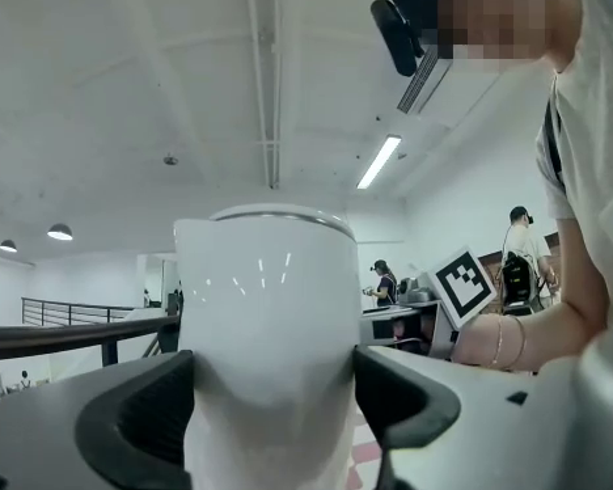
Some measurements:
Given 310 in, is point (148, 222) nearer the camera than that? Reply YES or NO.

YES.

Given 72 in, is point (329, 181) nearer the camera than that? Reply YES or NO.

NO.

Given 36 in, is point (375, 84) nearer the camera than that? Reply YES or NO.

NO.

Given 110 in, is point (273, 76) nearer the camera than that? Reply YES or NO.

YES.

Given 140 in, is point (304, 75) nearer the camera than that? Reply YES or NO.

YES.

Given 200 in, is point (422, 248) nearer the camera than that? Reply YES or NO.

YES.

